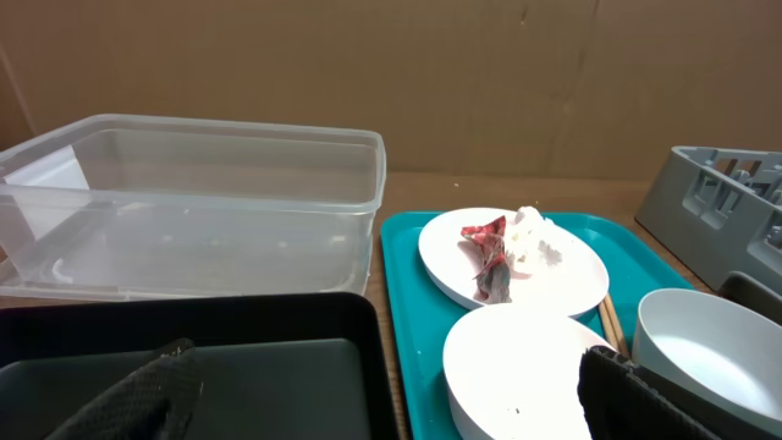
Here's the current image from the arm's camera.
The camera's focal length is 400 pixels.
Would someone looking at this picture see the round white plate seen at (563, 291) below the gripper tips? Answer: No.
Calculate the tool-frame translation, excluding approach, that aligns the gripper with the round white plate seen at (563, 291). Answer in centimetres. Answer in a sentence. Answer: To center the round white plate seen at (563, 291) on the tool axis, the gripper moves 16.6 cm to the right and 15.8 cm down.
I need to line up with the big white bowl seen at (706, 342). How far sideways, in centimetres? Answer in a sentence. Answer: Taken left-right from the claw, the big white bowl seen at (706, 342) is located 26.0 cm to the right.
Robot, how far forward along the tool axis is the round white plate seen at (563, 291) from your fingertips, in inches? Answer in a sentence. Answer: Projected onto the approach axis, the distance from the fingertips to the round white plate seen at (563, 291) comes to 9.7 in.
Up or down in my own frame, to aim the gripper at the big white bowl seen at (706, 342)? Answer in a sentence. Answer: In the gripper frame, pointing straight at the big white bowl seen at (706, 342) requires the gripper to move down.
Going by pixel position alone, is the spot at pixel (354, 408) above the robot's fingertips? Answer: No.
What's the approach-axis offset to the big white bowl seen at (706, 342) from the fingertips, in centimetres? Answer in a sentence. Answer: The forward offset of the big white bowl seen at (706, 342) from the gripper's fingertips along the gripper's axis is 17.7 cm.
